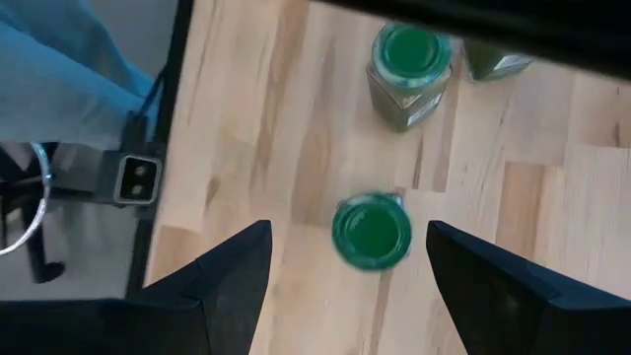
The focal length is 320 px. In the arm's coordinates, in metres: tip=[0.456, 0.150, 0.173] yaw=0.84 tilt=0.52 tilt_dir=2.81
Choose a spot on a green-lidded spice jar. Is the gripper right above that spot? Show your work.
Green-lidded spice jar: pixel (371, 221)
Spot straight below the gripper: (366, 225)
Error right in the picture ≈ 0.002 m
Error up in the picture ≈ 0.002 m
Picture right, in the arm's axes = (cos(yaw), sin(yaw)) = (cos(0.84), sin(0.84)) = (0.667, 0.745)
Picture up, in the arm's axes = (-sin(yaw), cos(yaw)) = (-0.745, 0.667)
Move = error right × picture right + error up × picture up = 0.002 × (0.667, 0.745) + 0.002 × (-0.745, 0.667) = (0.000, 0.003) m
Target = tip + move = (0.456, 0.150) + (0.000, 0.003) = (0.456, 0.153) m
Length of the move = √(0.000² + 0.003²) = 0.003 m
Lined up (within 0.02 m)? 0.003 < 0.02, so yes
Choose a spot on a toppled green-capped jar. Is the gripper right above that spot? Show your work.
Toppled green-capped jar: pixel (494, 63)
Spot straight below the gripper: (366, 225)
Error right in the picture ≈ 0.090 m
Error up in the picture ≈ 0.117 m
Picture right, in the arm's axes = (cos(yaw), sin(yaw)) = (cos(0.84), sin(0.84)) = (0.667, 0.745)
Picture up, in the arm's axes = (-sin(yaw), cos(yaw)) = (-0.745, 0.667)
Move = error right × picture right + error up × picture up = 0.090 × (0.667, 0.745) + 0.117 × (-0.745, 0.667) = (-0.027, 0.145) m
Target = tip + move = (0.456, 0.150) + (-0.027, 0.145) = (0.429, 0.295) m
Length of the move = √((-0.027)² + 0.145²) = 0.147 m
Lined up (within 0.02 m)? 0.147 ≥ 0.02, so no
